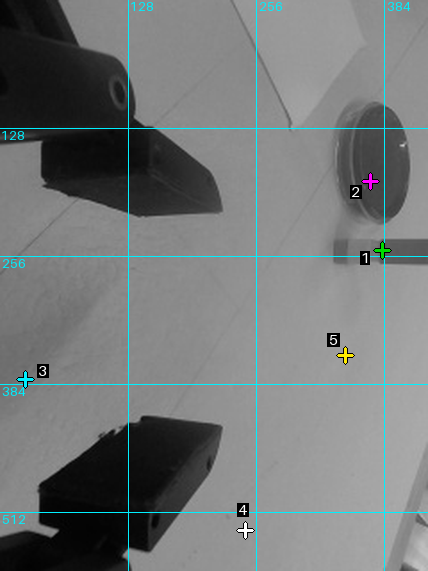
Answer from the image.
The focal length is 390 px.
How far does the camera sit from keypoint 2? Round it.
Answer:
Roughly 25 cm.
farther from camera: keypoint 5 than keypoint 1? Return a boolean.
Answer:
True
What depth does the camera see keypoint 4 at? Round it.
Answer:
Roughly 21 cm.
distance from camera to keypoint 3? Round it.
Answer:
Roughly 13 cm.
